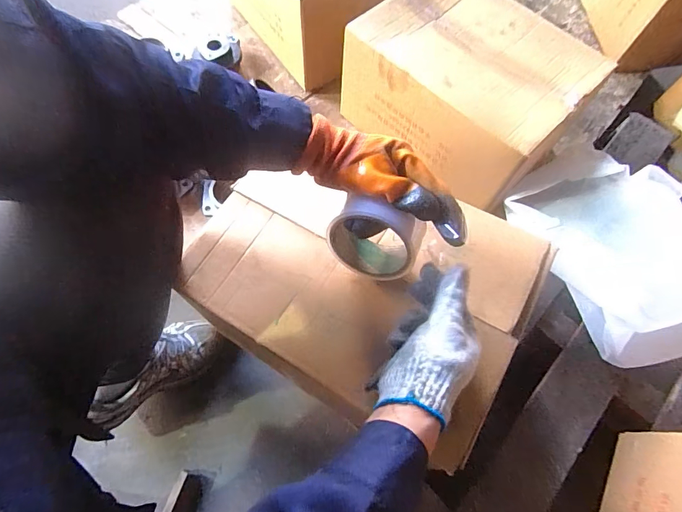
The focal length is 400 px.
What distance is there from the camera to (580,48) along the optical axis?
0.661 meters

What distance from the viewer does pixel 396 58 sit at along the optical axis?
645 millimetres

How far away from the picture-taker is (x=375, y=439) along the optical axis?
0.926 feet

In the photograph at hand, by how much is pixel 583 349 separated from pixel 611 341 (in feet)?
0.153

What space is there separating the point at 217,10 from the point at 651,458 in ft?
4.064

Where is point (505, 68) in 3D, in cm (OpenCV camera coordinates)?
(27.2, -31.1, 66.1)

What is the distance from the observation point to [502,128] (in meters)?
0.594

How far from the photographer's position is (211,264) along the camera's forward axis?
1.528 ft

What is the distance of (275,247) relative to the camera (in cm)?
46.6

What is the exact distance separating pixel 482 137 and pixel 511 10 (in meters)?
0.282

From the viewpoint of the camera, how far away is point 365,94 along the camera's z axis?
2.420 ft

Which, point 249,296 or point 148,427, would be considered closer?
point 249,296

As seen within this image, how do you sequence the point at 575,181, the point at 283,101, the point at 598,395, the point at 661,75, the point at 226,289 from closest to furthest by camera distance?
the point at 283,101, the point at 226,289, the point at 598,395, the point at 575,181, the point at 661,75

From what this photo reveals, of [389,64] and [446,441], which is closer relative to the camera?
[446,441]

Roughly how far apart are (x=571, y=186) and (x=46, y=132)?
735 millimetres

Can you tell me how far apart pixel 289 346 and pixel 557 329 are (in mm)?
471

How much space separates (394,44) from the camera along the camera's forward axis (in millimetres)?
655

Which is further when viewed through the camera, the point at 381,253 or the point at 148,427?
the point at 148,427

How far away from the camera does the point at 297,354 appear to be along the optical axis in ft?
1.368

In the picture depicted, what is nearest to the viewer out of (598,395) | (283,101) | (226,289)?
(283,101)

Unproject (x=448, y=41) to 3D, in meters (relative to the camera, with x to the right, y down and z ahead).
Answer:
(0.182, -0.366, 0.680)

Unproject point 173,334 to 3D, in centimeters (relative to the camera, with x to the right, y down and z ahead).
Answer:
(-29.6, 13.8, 70.2)

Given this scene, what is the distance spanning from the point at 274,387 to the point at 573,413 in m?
0.495
